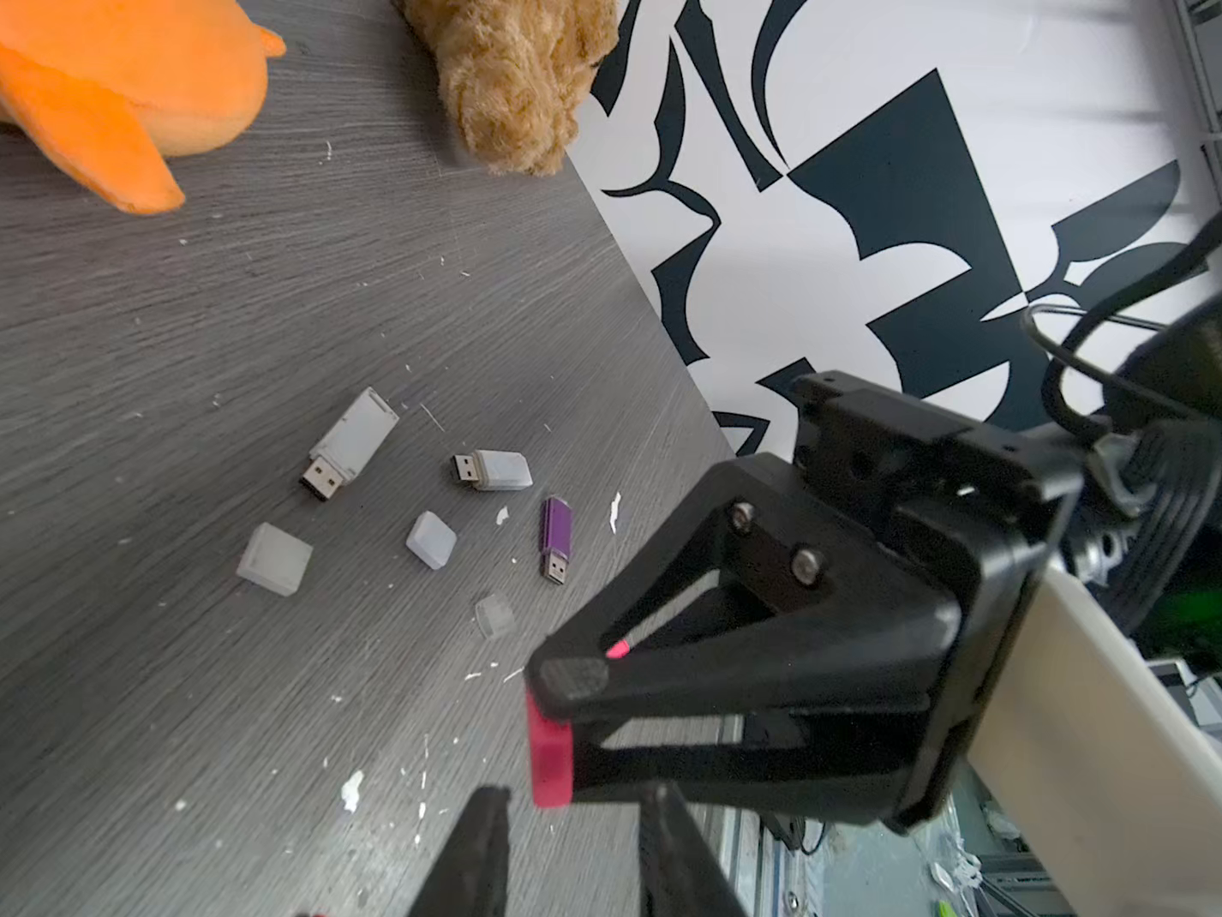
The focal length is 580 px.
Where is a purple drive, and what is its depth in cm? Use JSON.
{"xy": [557, 512], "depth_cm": 32.5}
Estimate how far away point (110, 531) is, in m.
0.16
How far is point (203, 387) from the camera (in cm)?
19.5
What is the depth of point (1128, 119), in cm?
46.5
